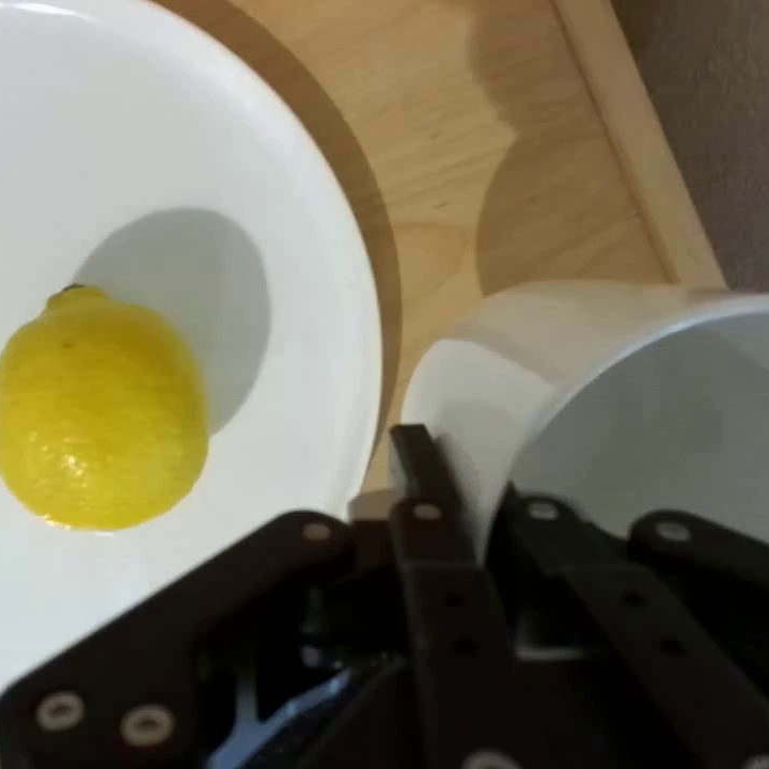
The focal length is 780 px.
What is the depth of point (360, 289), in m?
0.270
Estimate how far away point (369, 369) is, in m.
0.275
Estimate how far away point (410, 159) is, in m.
0.274
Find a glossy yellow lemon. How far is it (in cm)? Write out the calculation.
Location: (99, 412)
Endpoints: (56, 523), (142, 307)
Size in the image = √((142 − 56)² + (523 − 307)²) = 232 px
True size ≈ 6.9 cm
Distance from the camera = focal length × true size ÷ size in the image = 780 × 6.9 ÷ 232 = 23.2 cm
